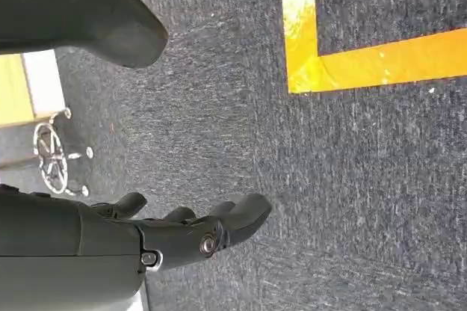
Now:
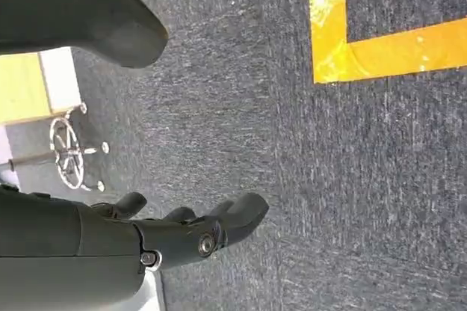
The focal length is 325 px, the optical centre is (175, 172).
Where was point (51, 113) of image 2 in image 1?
[35, 118]
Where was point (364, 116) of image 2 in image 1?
[334, 124]
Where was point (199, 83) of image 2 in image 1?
[180, 91]
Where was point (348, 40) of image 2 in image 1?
[319, 54]
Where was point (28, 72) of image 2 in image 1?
[11, 76]
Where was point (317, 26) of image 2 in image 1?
[290, 39]
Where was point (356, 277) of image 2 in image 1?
[329, 277]
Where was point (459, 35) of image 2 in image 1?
[415, 52]
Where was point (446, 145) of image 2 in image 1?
[407, 152]
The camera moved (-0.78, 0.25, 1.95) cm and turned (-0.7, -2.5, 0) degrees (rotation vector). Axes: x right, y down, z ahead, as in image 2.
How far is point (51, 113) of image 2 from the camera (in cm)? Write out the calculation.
In image 1: (35, 118)
Lens distortion: small
Corrected for the turn = (35, 118) rotated by (0.7, 2.5, 0) degrees = (51, 115)
Shift in y = 115 - 113 = 2 px, too small to triangulate
Depth by eye: about 126.2 cm
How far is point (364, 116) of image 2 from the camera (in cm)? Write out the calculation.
In image 1: (334, 124)
Lens distortion: small
Corrected for the turn = (334, 124) rotated by (0.7, 2.5, 0) degrees = (352, 119)
Shift in x = 352 - 364 = -12 px
Pixels from centre = 352 - 175 = 177 px
Depth = (focal length * move right - pixels from centre * move ahead) / shift = (325 * (-0.78) - 177 * 1.95) / (-12) = (-253.5 - 345.15) / (-12) = -598.65 / (-12) = 49.9 cm
